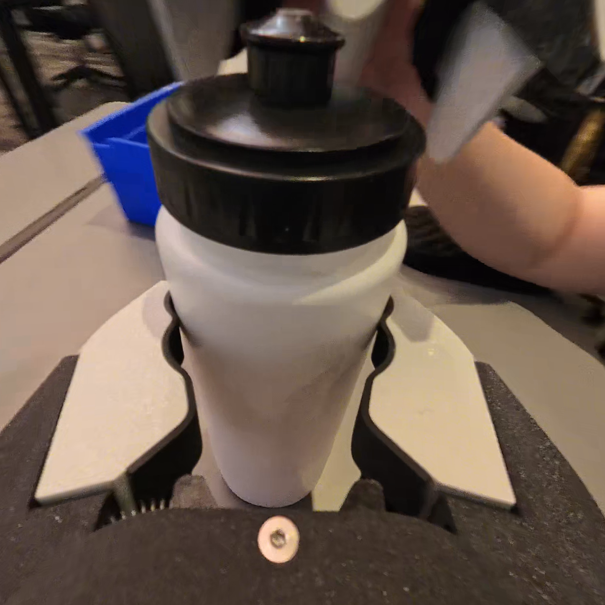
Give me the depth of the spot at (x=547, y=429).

approximately 267mm

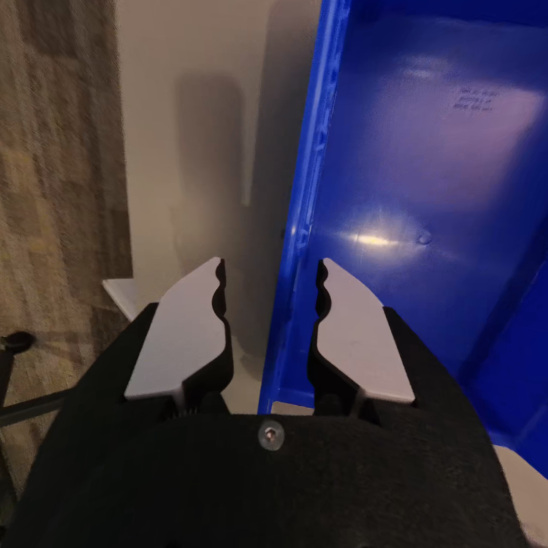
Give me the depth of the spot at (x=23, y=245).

approximately 1072mm

